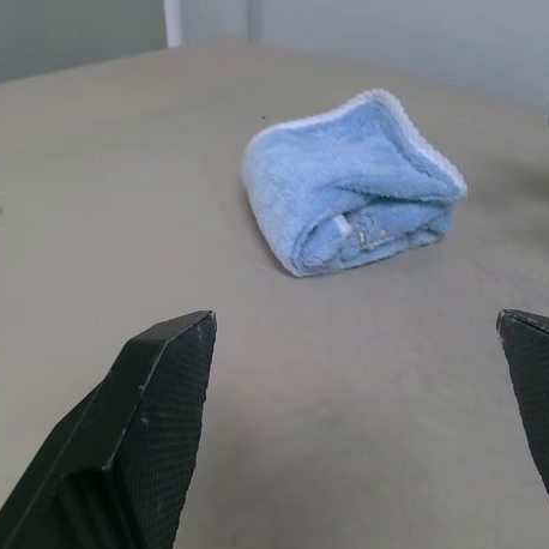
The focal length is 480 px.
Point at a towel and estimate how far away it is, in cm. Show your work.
Position in the image: (349, 188)
Opposite edges: (256, 219), (438, 152)
Apparent span = sqrt((438 - 256)**2 + (219 - 152)**2) = 194 px
Actual span ~ 11.8 cm
Depth = focal length * actual span / apparent span = 480 * 11.8 / 194 = 29.2 cm
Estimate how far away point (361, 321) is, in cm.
25.3
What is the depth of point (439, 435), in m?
0.20
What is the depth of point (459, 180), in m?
0.29
